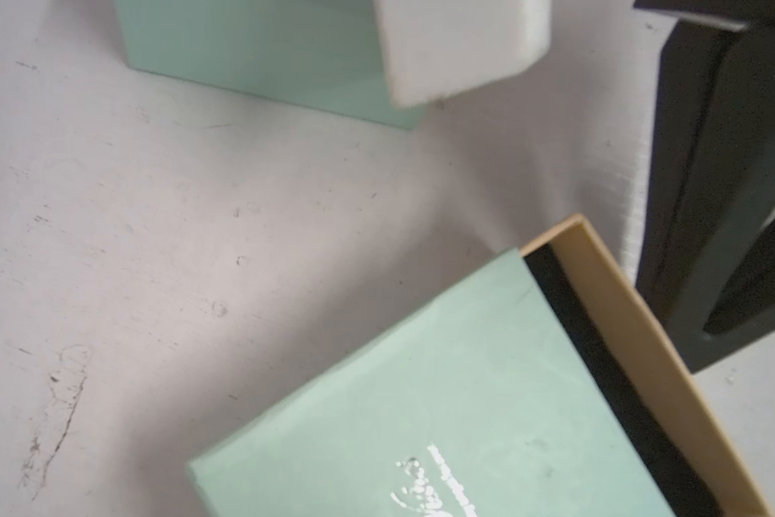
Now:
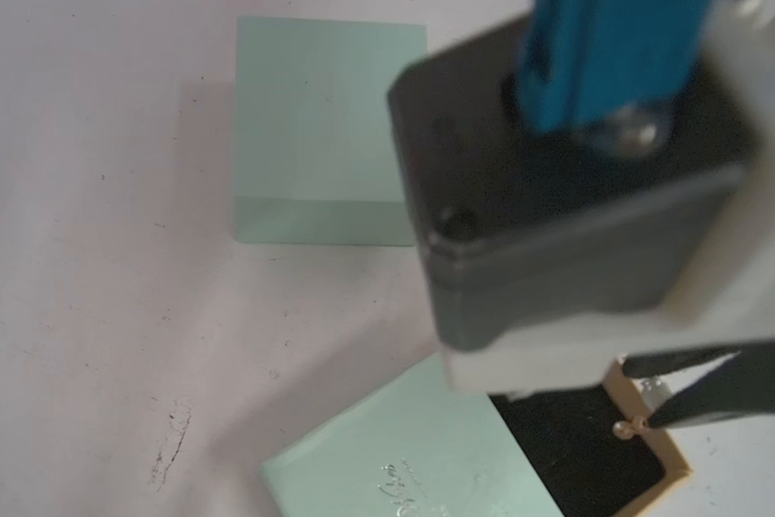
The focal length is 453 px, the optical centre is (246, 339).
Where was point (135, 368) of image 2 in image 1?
out of view
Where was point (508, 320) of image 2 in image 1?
moved
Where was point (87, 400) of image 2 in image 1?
out of view
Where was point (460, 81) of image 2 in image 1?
moved
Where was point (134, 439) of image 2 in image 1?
out of view
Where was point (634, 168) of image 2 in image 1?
moved
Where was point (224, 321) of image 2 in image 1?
[139, 225]
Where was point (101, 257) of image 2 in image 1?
out of view
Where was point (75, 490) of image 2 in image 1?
out of view
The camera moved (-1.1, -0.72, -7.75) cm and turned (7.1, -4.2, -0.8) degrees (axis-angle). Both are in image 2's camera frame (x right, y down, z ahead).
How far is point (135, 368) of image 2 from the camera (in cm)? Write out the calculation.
Match in image 1: out of view, so can't triangulate
Depth by eye ~ 21.2 cm
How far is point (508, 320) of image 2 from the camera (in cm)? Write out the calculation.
Match in image 1: it moved, so can't triangulate
Depth by eye ~ 6.6 cm
